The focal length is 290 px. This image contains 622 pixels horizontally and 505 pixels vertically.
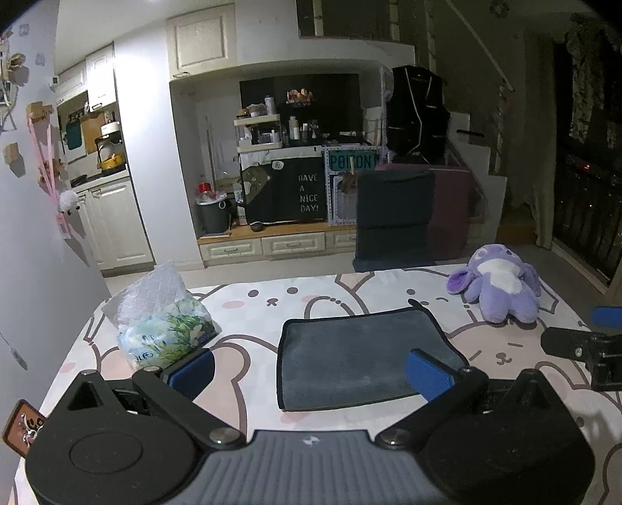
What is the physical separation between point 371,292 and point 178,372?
21.55 inches

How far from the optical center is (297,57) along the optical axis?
1.44 metres

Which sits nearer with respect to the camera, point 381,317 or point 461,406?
point 461,406

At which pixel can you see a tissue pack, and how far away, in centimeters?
(163, 326), 44.3 centimeters

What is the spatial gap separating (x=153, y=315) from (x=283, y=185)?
179.2 cm

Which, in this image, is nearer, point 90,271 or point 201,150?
point 90,271

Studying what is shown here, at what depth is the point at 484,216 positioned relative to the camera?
2.17m

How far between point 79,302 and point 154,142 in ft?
4.51

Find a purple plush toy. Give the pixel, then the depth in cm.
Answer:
(502, 284), 50.4 cm

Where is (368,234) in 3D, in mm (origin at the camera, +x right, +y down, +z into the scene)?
(263, -222, 1288)

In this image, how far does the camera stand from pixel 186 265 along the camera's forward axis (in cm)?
225.1

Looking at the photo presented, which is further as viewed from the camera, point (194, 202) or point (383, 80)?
point (194, 202)

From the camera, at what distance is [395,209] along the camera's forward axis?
1.23 meters

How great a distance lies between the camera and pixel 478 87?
5.136 ft

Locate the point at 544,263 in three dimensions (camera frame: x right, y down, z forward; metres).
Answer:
(2.137, -0.186, 2.008)

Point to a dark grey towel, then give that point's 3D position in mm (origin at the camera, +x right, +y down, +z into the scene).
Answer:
[358,357], at (78, 121, 458)

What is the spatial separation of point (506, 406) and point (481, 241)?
2.75 m

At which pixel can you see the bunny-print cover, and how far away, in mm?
(253, 295), 637 mm

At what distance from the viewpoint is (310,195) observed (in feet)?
6.90

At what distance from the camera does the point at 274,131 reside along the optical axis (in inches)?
73.74

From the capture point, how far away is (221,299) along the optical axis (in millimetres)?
630
